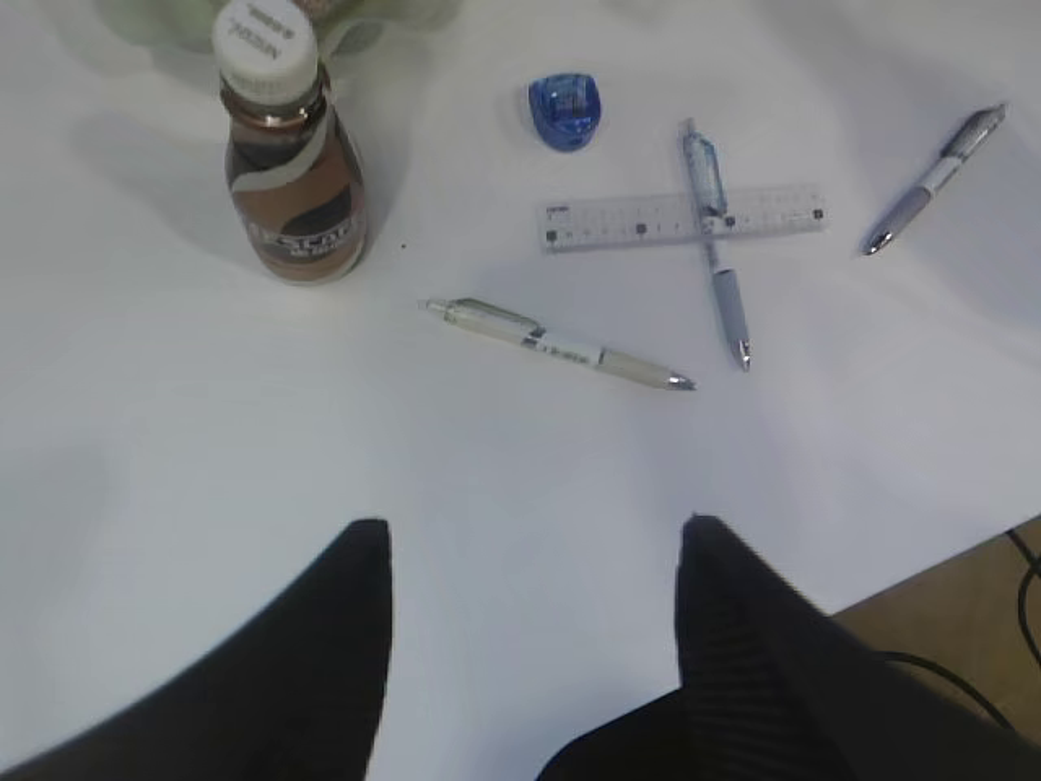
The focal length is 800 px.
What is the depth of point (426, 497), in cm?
39.2
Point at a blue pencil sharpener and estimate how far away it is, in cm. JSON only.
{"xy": [565, 98], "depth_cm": 44.0}
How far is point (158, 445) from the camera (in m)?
0.38
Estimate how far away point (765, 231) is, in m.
0.45
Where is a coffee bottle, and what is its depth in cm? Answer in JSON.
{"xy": [290, 166], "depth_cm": 30.3}
